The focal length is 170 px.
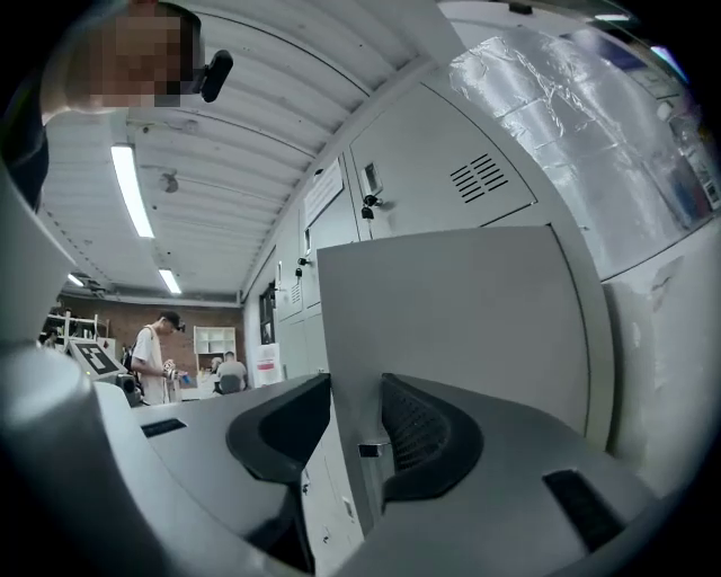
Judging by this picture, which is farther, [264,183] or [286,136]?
[264,183]

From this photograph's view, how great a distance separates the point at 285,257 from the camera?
699mm

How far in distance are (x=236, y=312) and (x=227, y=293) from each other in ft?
1.92

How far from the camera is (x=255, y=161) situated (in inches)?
48.90

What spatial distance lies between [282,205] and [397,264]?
225.7cm

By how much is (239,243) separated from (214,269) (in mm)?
1148

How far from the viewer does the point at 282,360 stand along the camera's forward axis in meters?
0.66

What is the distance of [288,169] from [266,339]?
3.47 metres

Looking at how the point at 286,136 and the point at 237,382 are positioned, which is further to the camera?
the point at 237,382

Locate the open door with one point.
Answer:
(452, 317)

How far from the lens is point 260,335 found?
149.41 inches

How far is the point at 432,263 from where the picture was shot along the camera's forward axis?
10.7 cm

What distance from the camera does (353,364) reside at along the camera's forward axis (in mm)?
107

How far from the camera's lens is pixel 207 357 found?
3333mm

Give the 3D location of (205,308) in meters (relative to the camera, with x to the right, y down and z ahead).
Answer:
(-3.947, 0.490, 3.626)

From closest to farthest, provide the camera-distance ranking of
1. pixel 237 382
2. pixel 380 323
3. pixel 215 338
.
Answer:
pixel 380 323 → pixel 237 382 → pixel 215 338

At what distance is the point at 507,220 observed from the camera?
0.522 ft

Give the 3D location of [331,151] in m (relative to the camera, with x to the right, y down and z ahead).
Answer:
(-0.201, -1.150, 1.190)
